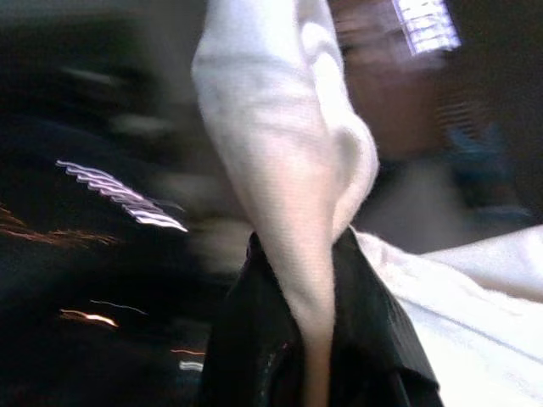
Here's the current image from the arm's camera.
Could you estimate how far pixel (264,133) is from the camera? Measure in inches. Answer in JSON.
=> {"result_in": 2.4}
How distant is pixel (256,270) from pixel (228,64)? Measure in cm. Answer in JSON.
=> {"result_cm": 4.0}
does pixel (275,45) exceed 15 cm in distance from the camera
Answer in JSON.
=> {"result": false}
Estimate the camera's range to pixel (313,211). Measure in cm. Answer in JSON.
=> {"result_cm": 6.1}
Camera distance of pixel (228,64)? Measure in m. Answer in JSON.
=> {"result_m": 0.066}
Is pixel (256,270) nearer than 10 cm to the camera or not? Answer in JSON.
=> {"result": true}
